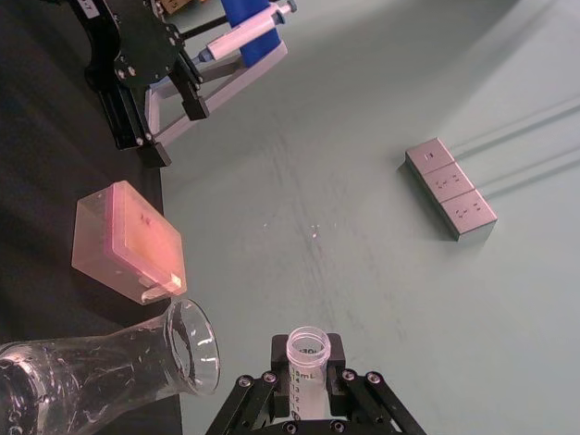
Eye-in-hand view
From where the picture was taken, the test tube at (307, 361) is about 141 mm away.
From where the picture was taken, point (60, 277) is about 314 mm away.
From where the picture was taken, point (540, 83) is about 942 mm away.
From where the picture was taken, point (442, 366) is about 672 mm away.
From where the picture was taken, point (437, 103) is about 995 mm away.
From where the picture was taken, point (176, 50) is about 281 mm away.
